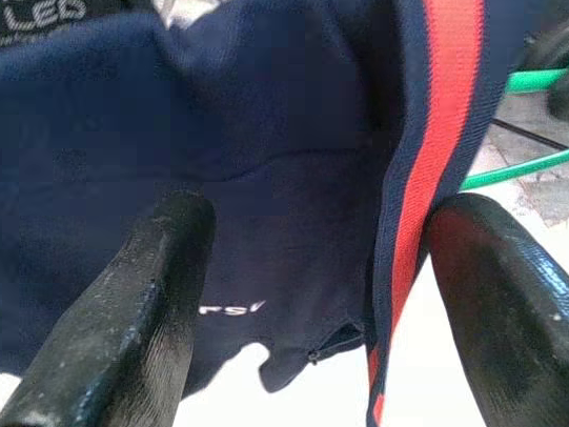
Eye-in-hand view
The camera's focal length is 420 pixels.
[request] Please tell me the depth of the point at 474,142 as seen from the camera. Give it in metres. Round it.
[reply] Approx. 0.09 metres
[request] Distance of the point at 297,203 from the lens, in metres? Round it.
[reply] Approx. 0.13 metres
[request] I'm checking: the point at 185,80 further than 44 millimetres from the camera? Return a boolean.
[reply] True
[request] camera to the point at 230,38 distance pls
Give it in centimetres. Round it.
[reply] Approx. 9 centimetres
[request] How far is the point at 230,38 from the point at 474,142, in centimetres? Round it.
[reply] Approx. 6 centimetres
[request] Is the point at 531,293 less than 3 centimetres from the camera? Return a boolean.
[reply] False
